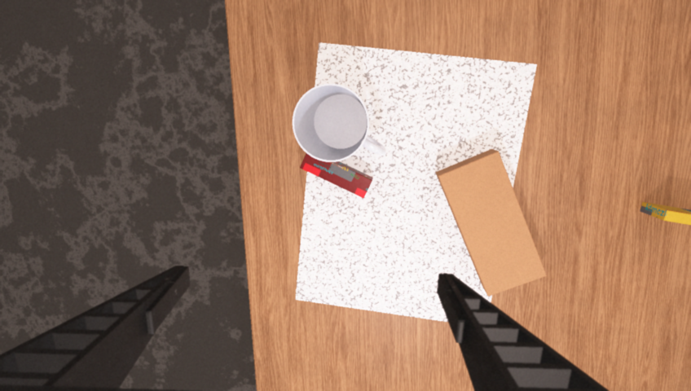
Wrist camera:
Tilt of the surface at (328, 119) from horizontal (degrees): 0
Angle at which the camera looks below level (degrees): 78
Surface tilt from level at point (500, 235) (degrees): 0
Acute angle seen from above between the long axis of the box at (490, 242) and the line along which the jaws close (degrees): 65
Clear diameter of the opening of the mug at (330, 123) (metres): 0.079
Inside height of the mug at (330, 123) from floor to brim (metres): 0.098
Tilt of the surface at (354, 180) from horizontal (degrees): 0
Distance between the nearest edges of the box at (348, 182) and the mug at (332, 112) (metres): 0.010
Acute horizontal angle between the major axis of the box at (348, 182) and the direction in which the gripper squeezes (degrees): 24
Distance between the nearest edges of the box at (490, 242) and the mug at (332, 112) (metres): 0.072
